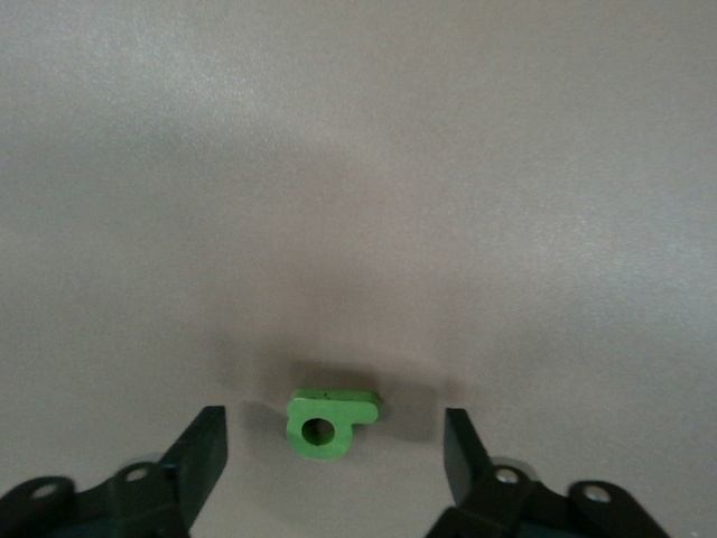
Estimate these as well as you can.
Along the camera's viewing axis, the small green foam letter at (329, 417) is 15.2 cm out.
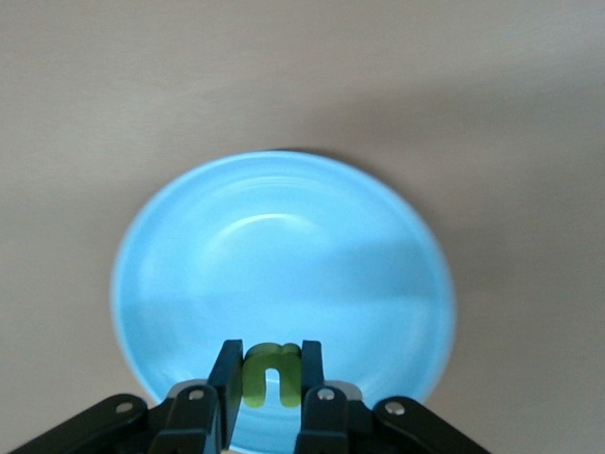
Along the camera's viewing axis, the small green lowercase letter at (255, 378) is 15.0 cm out.
